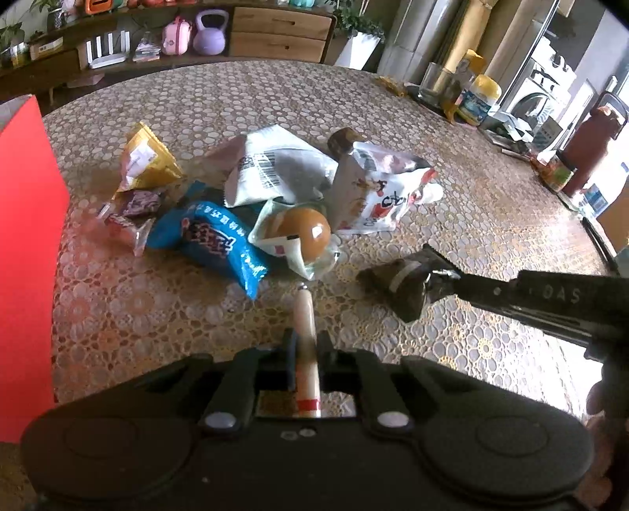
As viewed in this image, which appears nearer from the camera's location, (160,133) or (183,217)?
(183,217)

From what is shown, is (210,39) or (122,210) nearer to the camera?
(122,210)

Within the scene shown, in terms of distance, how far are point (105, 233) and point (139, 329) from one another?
0.086 m

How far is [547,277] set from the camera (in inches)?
3.61

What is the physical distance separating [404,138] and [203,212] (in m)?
0.303

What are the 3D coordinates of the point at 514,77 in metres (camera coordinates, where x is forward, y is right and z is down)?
(1.025, 1.116, -1.031)

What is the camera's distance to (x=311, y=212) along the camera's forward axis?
0.189 meters

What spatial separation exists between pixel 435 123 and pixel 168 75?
0.444 metres

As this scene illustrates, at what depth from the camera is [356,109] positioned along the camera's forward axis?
37.1 centimetres

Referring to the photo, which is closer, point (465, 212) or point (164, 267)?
point (164, 267)

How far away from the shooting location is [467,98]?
17.44 inches

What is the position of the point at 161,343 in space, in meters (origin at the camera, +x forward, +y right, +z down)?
(0.155, -0.087, 0.045)

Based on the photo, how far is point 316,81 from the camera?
0.402 metres

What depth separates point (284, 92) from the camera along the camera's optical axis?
35.6 cm

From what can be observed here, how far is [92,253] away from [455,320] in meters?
0.284

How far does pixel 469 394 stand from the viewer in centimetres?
6.4

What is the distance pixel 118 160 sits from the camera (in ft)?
0.741

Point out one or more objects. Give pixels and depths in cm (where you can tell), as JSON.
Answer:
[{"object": "slim cream sausage stick", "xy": [305, 326], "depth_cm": 13.7}, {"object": "red box", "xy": [24, 256]}, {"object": "brown bun", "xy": [306, 232], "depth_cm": 18.1}, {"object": "yellow packet", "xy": [146, 157], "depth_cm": 19.0}, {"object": "white barcoded bag", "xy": [271, 169], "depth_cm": 19.4}, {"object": "purple kettlebell", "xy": [210, 33], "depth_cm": 104.4}]
